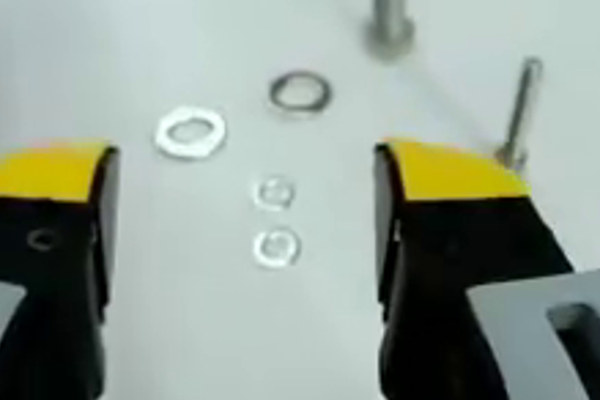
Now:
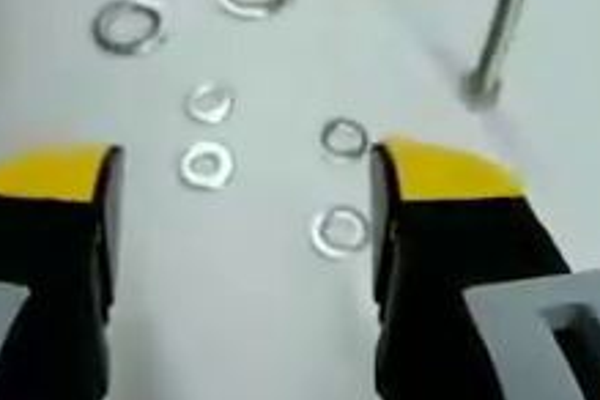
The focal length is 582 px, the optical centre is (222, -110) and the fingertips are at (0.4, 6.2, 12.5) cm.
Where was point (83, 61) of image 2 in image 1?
[149, 166]
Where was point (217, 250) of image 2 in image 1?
[283, 320]
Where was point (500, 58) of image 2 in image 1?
[524, 133]
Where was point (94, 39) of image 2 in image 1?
[157, 146]
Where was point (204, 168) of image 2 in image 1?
[272, 251]
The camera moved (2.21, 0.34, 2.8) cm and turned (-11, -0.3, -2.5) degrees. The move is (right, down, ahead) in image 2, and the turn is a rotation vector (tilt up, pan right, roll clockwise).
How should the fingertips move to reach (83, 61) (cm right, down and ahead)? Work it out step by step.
Match in image 1: (149, 166)
Lens distortion: noticeable, but triangulation still works here
Without the rotation = (149, 166) rotated by (11, 0.3, 2.5) degrees = (148, 36)
Shift in x = 148 − 83 = 65 px
Pixels from centre = 148 − 222 = -74 px
Depth = (focal length × move right − pixels from centre × move ahead) / shift = (582 × 2.21 − (-74) × 2.8) / 65 = (1286.22 − (-207.2)) / 65 = 1493.42 / 65 = 23.0 cm
Right of the camera ≈ -5.8 cm
Down from the camera ≈ 7.1 cm
Offset = (right, down, depth) − fingertips = (-5.8, 7.1, 23.0) − (0.4, 6.2, 12.5) = (-6.2, 0.9, 10.5) cm
If I closed now, would that point be between the fingertips? no
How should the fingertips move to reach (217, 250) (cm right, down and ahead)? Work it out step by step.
Match in image 1: (283, 320)
Lens distortion: too large to triangulate
Depth ≈ 16.2 cm
Right of the camera ≈ -0.2 cm
Down from the camera ≈ 11.6 cm
Offset = (right, down, depth) − fingertips = (-0.2, 11.6, 16.2) − (0.4, 6.2, 12.5) = (-0.6, 5.4, 3.7) cm
If I closed now, would that point be between the fingertips? no
